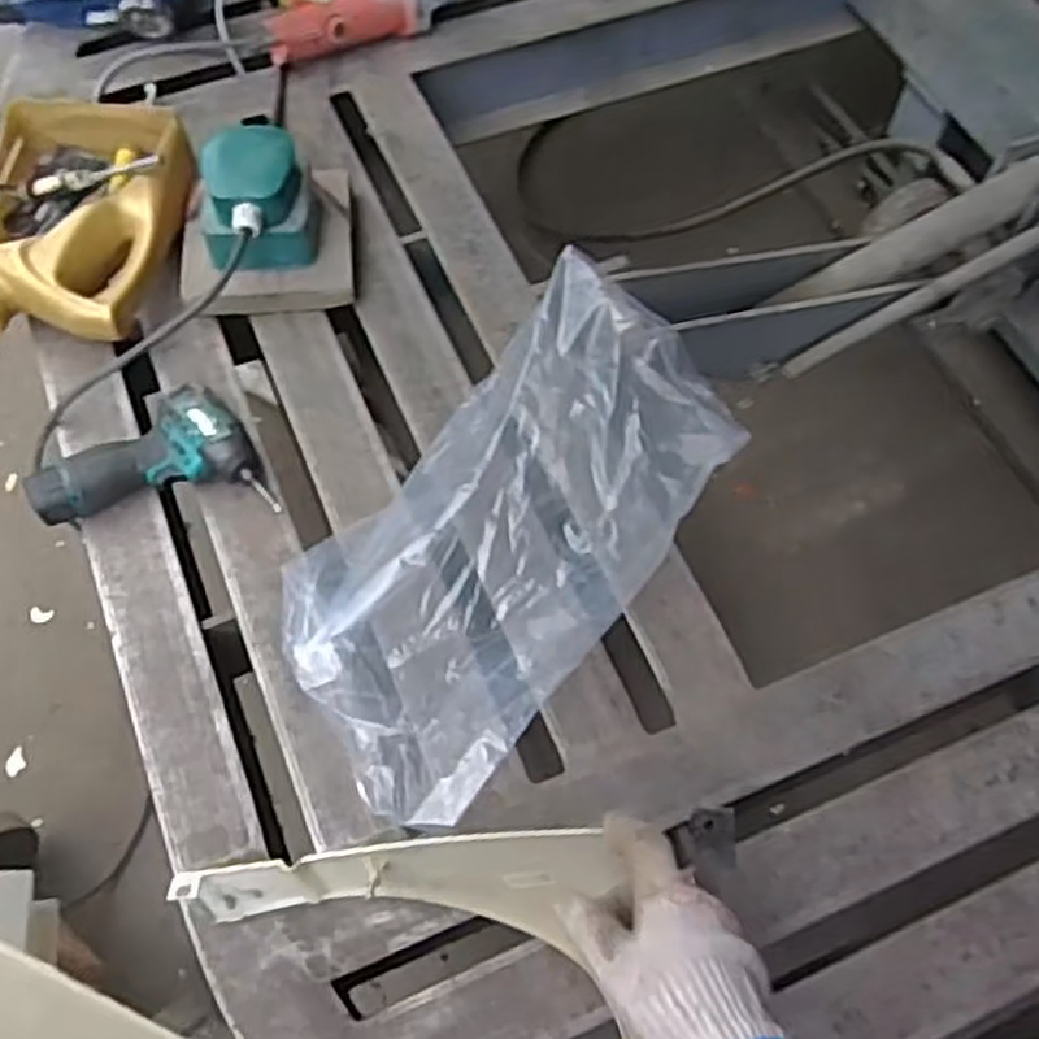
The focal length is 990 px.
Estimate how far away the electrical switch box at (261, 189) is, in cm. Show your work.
Edge pixels: (260, 123), (260, 271)
Actual span ≈ 15.8 cm
Apparent span = 271 - 123 = 148 px
Distance from the camera = focal length × actual span / apparent span = 990 × 15.8 / 148 = 105.7 cm
